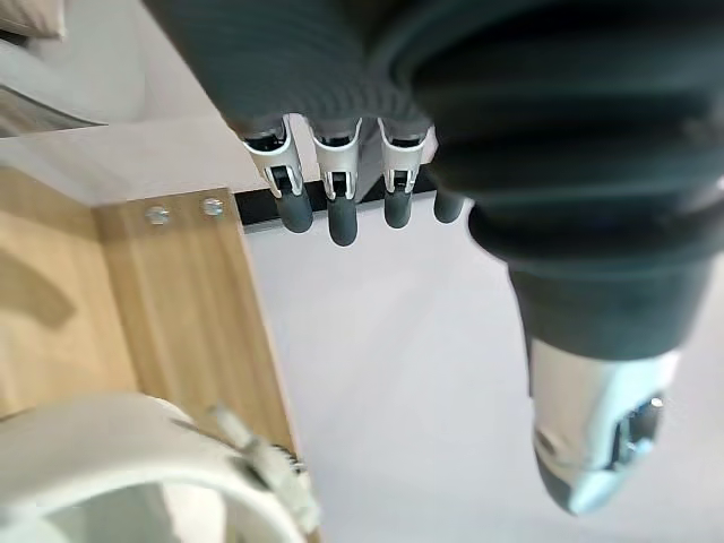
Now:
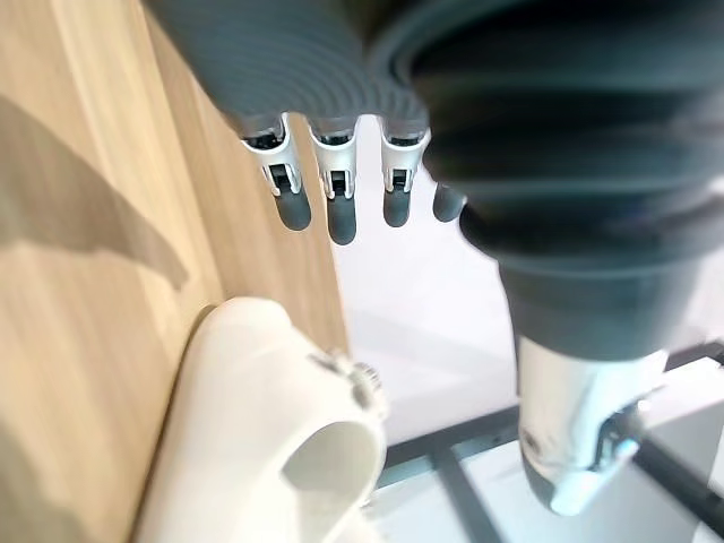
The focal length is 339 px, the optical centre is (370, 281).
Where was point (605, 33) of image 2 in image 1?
on the gripper
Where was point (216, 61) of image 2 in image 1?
on the gripper
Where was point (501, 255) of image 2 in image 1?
on the gripper
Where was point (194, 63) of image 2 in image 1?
on the gripper
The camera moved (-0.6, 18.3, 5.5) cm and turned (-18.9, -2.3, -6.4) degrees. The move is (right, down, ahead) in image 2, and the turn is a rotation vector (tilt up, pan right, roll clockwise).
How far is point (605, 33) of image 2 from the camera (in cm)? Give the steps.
In image 1: it moves with the camera, so can't triangulate
Depth ≈ 3.7 cm
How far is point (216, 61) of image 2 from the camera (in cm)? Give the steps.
In image 1: it moves with the camera, so can't triangulate
Depth ≈ 6.0 cm
